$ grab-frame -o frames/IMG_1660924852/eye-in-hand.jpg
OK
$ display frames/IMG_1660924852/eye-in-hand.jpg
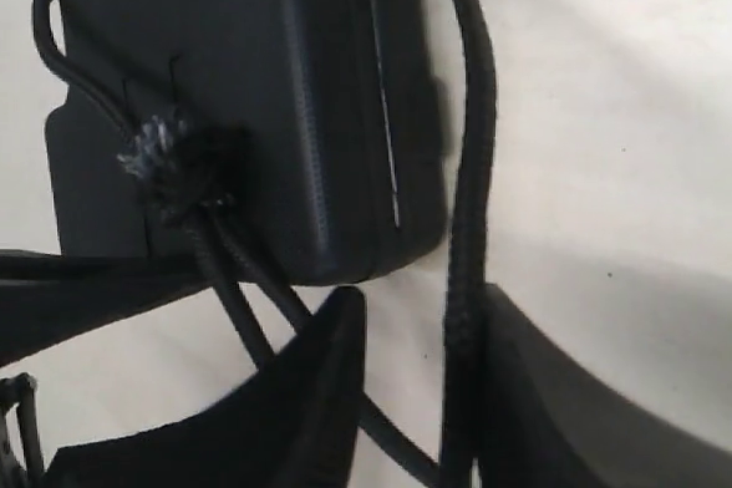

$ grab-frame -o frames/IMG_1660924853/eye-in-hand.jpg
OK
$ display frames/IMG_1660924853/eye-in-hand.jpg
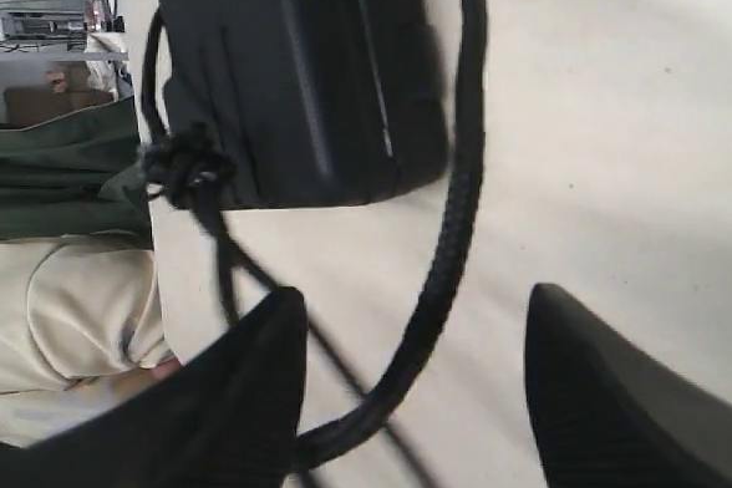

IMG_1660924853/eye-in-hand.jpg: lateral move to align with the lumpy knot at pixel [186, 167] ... Left by 11 cm
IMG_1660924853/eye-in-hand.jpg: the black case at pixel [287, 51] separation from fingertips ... 14 cm
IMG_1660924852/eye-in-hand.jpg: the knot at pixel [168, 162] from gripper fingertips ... 11 cm
